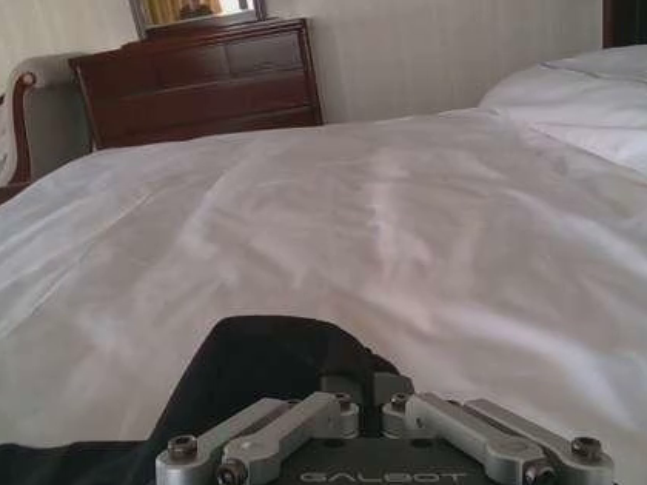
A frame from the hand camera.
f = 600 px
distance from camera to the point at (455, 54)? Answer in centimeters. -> 328.9 cm
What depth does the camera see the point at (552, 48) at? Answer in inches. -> 128.3 in
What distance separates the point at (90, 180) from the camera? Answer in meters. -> 1.250 m
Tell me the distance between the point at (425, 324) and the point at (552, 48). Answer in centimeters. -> 318.9 cm
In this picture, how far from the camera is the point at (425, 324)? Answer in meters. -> 0.511 m
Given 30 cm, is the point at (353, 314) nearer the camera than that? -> no
